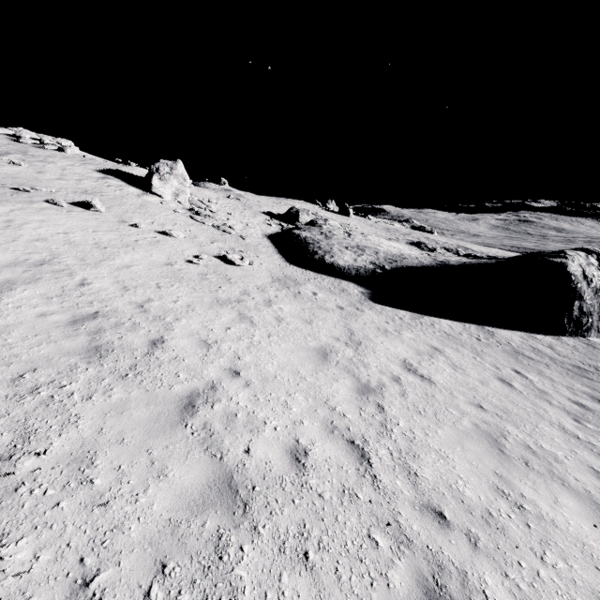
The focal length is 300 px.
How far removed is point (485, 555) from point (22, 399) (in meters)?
6.56

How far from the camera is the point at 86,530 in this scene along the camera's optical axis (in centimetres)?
300

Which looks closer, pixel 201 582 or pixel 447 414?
pixel 201 582

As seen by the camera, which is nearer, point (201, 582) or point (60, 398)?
point (201, 582)

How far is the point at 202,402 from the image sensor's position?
16.9ft

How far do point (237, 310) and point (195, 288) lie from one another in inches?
86.8

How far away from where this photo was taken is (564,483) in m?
5.21

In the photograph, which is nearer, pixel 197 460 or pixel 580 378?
pixel 197 460

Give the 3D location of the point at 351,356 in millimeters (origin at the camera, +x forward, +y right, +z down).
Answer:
(8500, 1448, 1607)

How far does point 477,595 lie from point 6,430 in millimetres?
5895

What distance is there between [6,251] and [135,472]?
1009 cm

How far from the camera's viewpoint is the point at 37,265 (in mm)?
9352

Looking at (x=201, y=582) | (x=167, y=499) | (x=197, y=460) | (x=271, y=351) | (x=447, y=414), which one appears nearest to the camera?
(x=201, y=582)

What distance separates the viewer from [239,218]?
27047 millimetres

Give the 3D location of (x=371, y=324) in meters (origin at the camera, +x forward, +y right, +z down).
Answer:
(12.02, 2.87, 1.00)

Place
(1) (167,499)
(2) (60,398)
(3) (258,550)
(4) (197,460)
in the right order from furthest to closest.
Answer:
(2) (60,398)
(4) (197,460)
(1) (167,499)
(3) (258,550)

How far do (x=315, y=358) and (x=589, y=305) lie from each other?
769 inches

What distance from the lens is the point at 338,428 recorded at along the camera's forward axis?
5.33 meters

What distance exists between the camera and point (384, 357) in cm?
905

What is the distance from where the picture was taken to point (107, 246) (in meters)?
12.5

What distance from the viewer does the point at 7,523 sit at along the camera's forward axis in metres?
2.92

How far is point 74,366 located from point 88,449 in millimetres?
2159

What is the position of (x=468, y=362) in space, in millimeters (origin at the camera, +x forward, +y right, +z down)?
(10391, 5828, 2159)
